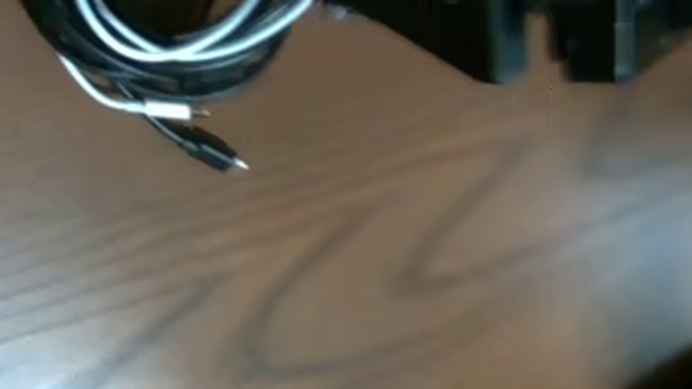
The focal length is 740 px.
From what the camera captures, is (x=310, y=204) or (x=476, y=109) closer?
(x=310, y=204)

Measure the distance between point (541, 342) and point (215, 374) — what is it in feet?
0.691

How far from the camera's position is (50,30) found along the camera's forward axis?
25.4cm

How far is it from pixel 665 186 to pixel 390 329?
0.225m

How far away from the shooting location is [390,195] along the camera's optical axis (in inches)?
14.50

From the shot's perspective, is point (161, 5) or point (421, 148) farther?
point (421, 148)

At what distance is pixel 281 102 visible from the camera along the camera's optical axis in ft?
1.071

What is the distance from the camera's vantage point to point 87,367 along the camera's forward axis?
11.26 inches

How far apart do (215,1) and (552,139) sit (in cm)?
21.7

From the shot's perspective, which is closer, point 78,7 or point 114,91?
point 78,7

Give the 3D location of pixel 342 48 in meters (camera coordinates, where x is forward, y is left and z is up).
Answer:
(0.342, 0.003, 0.067)

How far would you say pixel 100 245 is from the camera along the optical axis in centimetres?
28.4

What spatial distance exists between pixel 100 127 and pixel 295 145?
91 millimetres

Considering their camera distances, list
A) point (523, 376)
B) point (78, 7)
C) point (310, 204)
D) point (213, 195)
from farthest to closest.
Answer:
point (523, 376)
point (310, 204)
point (213, 195)
point (78, 7)

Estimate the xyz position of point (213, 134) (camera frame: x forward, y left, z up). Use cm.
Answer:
(30.9, 5.7, 2.5)

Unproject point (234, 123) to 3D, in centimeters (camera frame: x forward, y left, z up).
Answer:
(31.4, 4.9, 3.1)

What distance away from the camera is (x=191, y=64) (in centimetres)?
27.7

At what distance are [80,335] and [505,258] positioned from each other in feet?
0.780

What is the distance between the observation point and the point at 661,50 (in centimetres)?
19.3

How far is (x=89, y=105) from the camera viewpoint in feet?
0.904

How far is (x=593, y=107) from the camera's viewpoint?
0.449m

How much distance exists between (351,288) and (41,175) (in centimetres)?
16.0

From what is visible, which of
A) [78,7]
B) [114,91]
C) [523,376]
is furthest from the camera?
[523,376]
